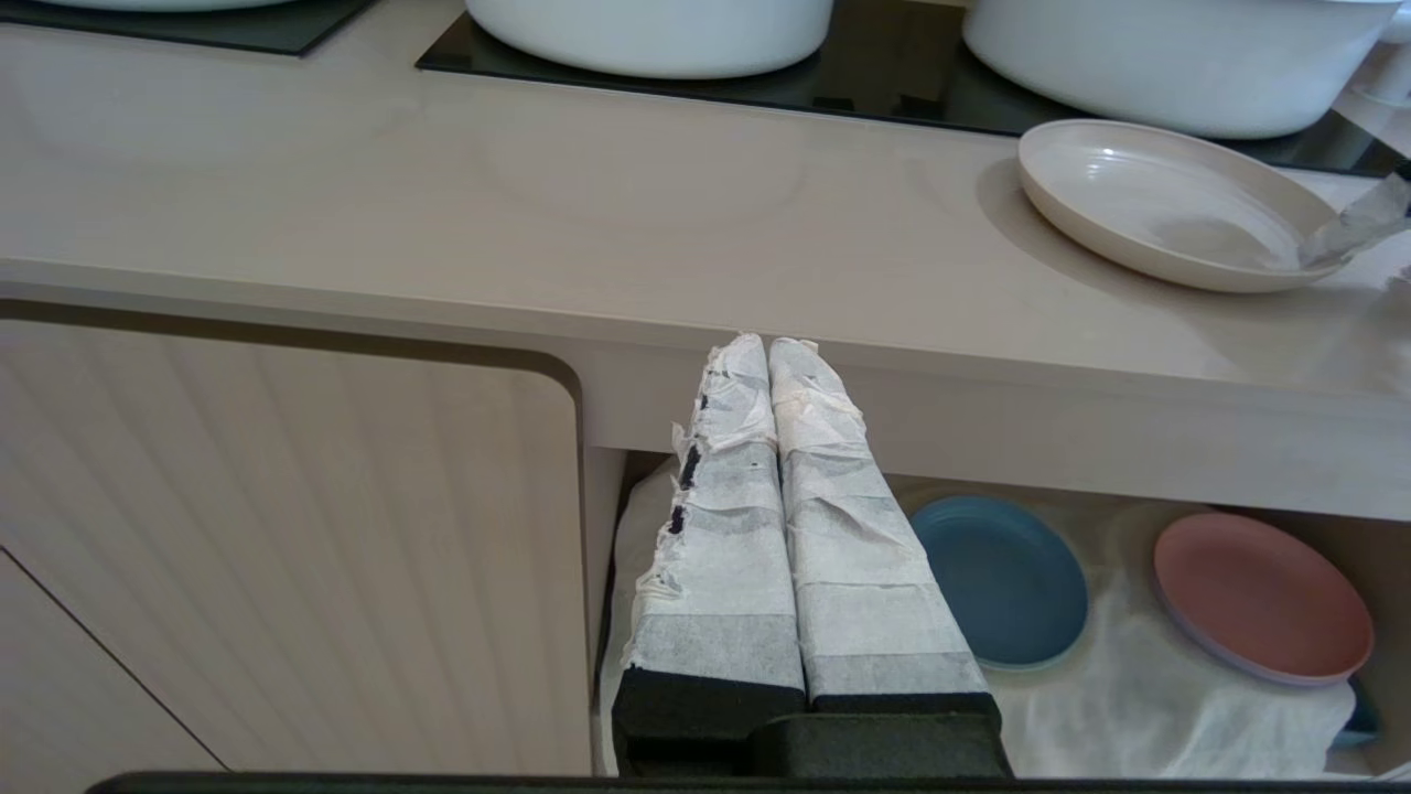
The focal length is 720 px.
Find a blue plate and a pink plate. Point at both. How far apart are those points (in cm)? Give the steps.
Blue plate: at (1001, 579), depth ≈ 77.0 cm
Pink plate: at (1262, 594), depth ≈ 76.8 cm
Difference in the image plane ≈ 28.3 cm
Depth difference = 77.0 − 76.8 = 0.2 cm
Total distance = √(difference in the image plane² + depth difference²) = √(28.3² + 0.2²) = 28.3 cm
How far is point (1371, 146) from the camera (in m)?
0.606
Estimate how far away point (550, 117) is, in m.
0.489
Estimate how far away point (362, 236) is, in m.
0.370
